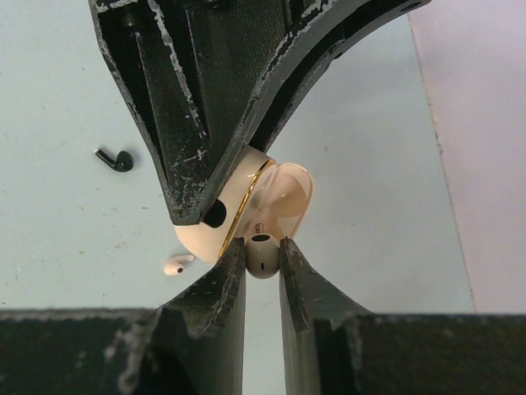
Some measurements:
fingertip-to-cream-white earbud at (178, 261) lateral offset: 79 mm left
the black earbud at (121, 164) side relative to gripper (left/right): Left
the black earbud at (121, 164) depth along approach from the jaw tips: 137 mm
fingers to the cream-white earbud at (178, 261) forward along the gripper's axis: 90 mm
